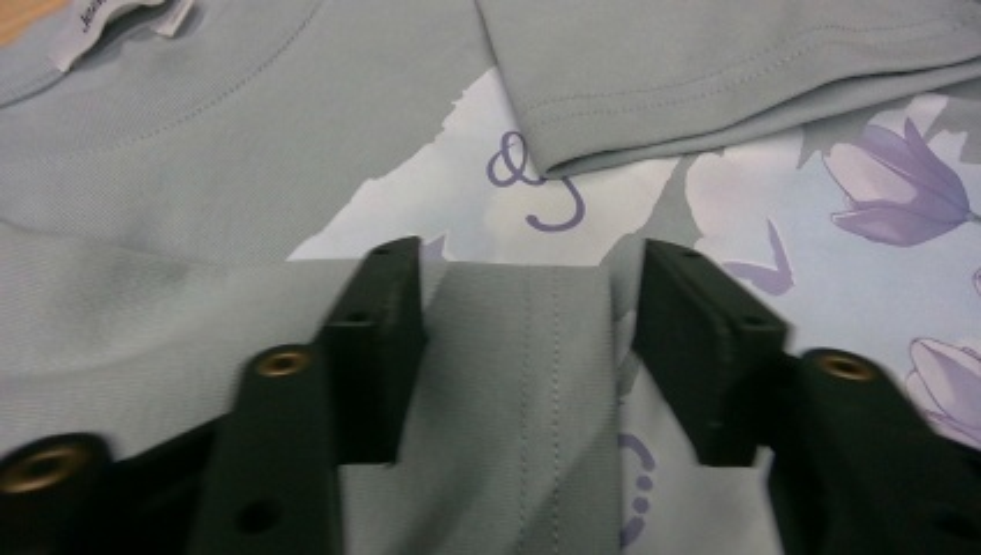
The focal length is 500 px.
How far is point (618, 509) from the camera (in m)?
0.09
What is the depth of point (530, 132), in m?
0.13
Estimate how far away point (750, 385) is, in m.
0.07
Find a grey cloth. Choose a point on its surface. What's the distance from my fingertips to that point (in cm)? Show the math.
Where the fingertips would meet: at (535, 286), depth ≈ 11.2 cm
Grey cloth: at (642, 77), depth ≈ 13.8 cm
Ahead = object depth − fingertip depth = 13.8 − 11.2 = 2.6 cm
Right of the fingertips ≈ 3.2 cm
Down from the fingertips ≈ -5.7 cm
Straight-line distance = √(ahead² + right² + down²) = √(2.6² + 3.2² + (-5.7)²) = 7.0 cm
